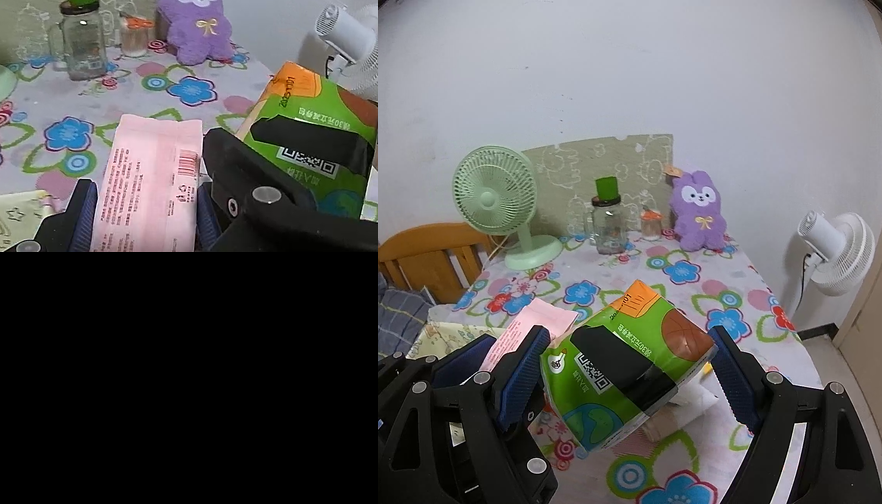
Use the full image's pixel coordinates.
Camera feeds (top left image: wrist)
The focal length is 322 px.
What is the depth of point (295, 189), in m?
0.07
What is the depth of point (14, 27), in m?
0.64
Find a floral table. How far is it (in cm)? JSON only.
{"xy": [57, 107], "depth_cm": 51.7}
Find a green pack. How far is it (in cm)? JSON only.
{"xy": [318, 143], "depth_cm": 10.7}
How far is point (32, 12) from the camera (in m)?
0.63
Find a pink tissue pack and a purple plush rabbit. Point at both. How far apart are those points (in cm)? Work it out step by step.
Pink tissue pack: pixel (151, 201), depth ≈ 11.6 cm
Purple plush rabbit: pixel (196, 13), depth ≈ 60.1 cm
Offset across the image ≈ 23.7 cm
Depth offset = 60.1 - 11.6 = 48.5 cm
Straight-line distance = sqrt(offset across the image^2 + depth offset^2) = sqrt(23.7^2 + 48.5^2) = 54.0 cm
